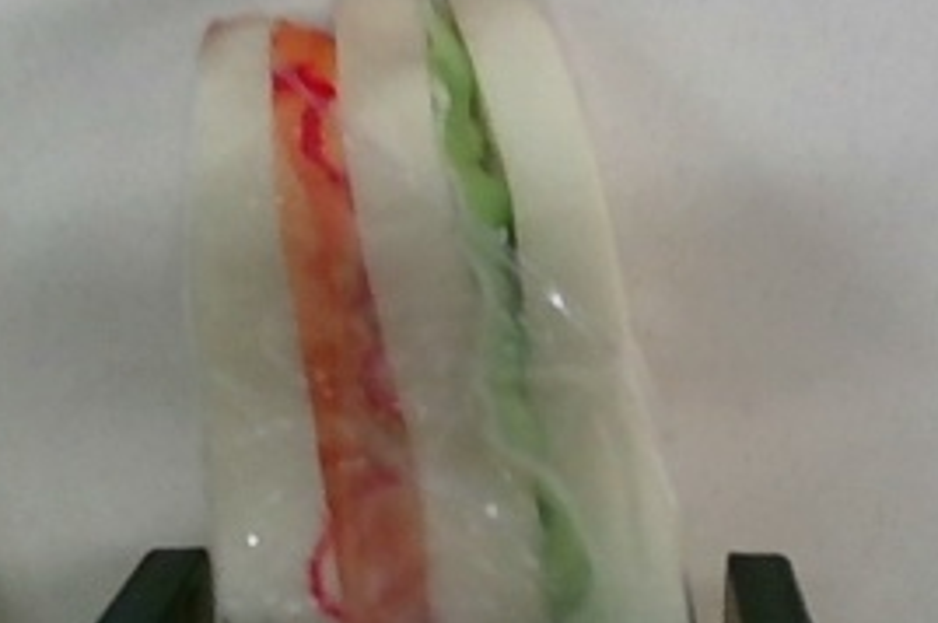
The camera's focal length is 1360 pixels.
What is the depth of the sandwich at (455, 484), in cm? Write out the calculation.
Real size ≈ 5.1 cm
Edge pixels: (207, 499), (665, 473)
Size in the image = √((665 - 207)² + (499 - 473)²) = 459 px
Depth = focal length · real size / size in the image = 1360 · 5.1 / 459 = 15.1 cm
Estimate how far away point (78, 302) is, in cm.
20.2
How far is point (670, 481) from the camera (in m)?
0.200
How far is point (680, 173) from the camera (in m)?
0.193
